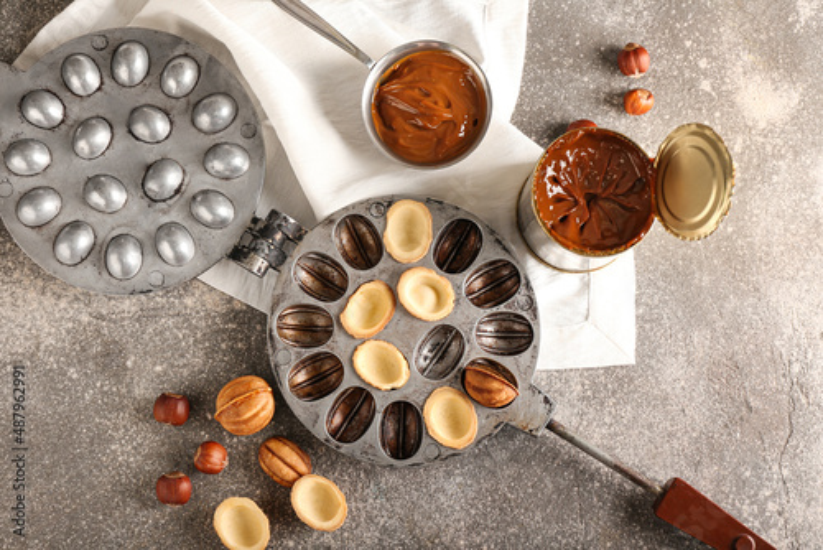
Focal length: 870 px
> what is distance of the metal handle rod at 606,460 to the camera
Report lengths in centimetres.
That's 58.9cm.
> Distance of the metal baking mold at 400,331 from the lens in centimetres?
Estimated at 56.8cm.
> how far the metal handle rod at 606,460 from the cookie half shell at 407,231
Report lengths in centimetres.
About 20.6cm, straight-line.
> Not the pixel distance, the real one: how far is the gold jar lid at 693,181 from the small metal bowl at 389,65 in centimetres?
Approximately 20.2cm.
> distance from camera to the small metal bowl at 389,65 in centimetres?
Maybe 55.7cm.
